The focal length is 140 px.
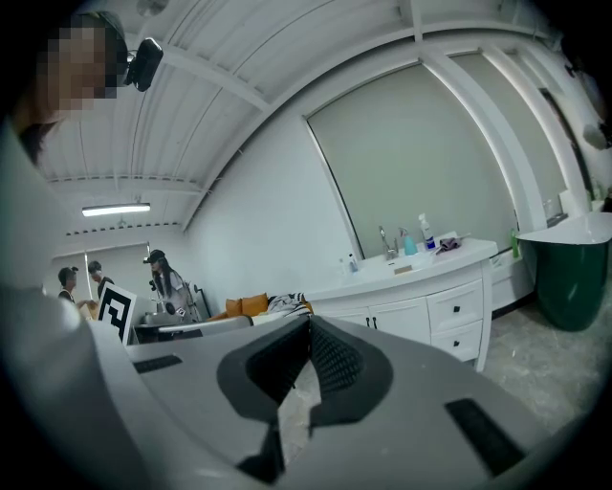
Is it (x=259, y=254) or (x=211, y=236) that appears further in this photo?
(x=211, y=236)

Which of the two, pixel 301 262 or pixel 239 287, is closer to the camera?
pixel 301 262

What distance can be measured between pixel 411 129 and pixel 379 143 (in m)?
0.335

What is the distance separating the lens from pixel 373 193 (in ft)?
3.955

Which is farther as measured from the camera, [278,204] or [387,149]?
[278,204]

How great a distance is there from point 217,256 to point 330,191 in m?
2.464

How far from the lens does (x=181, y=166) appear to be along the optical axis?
1761 mm

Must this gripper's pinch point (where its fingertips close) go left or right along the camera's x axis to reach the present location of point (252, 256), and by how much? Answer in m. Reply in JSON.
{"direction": "left", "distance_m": 0.744}

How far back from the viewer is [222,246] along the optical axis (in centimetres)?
238.1

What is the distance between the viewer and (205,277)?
10.232 ft

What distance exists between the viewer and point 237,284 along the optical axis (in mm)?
2241

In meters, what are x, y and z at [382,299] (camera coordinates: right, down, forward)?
(0.378, 0.270, 0.649)

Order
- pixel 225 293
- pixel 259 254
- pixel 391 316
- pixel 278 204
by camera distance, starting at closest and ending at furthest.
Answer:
pixel 391 316 < pixel 278 204 < pixel 259 254 < pixel 225 293

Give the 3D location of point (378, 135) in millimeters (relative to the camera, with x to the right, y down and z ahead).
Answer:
(664, -1029, 1083)

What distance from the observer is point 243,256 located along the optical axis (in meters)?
2.044

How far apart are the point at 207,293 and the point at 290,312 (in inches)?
122.90

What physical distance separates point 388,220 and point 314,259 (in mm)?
779

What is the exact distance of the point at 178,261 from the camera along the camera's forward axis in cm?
315.7

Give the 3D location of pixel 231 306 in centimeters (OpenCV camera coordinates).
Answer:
(-115.0, 94.1, 196.0)

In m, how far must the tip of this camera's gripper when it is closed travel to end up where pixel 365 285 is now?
0.646

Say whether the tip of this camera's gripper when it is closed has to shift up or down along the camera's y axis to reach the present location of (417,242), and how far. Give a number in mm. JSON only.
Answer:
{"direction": "up", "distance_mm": 74}

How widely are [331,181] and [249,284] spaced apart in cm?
180.2

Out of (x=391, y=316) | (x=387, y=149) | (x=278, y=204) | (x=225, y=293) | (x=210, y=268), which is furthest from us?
(x=210, y=268)

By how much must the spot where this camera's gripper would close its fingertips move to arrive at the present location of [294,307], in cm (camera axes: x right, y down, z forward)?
(-12.0, 54.6, 120.7)

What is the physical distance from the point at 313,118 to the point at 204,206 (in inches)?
109.33

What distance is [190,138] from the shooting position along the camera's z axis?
4.560 ft

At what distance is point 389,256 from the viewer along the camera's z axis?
96.7 cm
